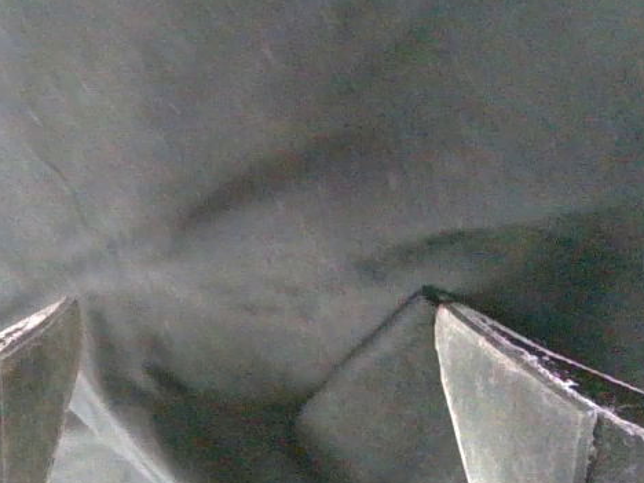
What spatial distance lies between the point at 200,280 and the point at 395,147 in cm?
7.2

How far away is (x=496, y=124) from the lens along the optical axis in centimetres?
11.9

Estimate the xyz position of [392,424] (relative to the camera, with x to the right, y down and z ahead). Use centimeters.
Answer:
(2.0, 5.2, 17.4)

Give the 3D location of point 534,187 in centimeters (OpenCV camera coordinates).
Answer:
(4.2, -1.1, 12.3)

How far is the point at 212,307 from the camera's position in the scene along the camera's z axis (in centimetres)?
17.6

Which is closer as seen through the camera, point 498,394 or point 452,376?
point 498,394

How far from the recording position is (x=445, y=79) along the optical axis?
0.386 feet

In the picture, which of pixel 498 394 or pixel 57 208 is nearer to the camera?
pixel 498 394

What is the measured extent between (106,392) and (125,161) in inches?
3.63

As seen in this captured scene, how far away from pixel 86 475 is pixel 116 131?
21.2cm

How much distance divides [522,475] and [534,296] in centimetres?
4.6

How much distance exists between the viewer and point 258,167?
141 mm

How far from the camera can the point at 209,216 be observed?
154 mm

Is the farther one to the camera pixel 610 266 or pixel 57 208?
pixel 57 208

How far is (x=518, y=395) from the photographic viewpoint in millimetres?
105

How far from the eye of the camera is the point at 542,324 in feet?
0.466

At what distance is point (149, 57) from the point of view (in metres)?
0.136

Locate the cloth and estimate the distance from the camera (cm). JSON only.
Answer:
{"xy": [269, 103], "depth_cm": 13.2}
